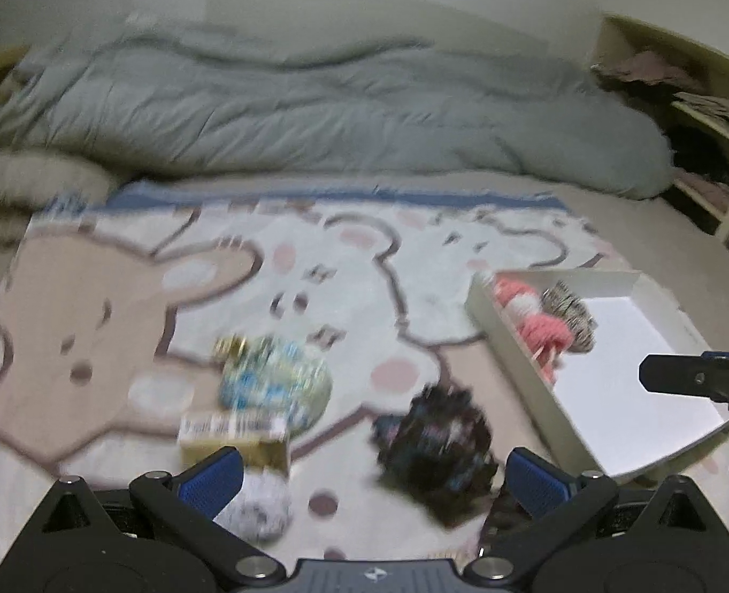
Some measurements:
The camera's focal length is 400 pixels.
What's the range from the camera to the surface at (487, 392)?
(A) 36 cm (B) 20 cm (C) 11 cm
(A) 36 cm
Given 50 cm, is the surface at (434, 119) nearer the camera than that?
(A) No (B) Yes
(A) No
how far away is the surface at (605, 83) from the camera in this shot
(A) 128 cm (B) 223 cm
(A) 128 cm
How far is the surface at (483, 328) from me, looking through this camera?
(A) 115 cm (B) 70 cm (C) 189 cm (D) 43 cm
(D) 43 cm
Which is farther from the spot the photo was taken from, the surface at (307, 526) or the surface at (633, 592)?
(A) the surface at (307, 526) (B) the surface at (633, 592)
(A) the surface at (307, 526)
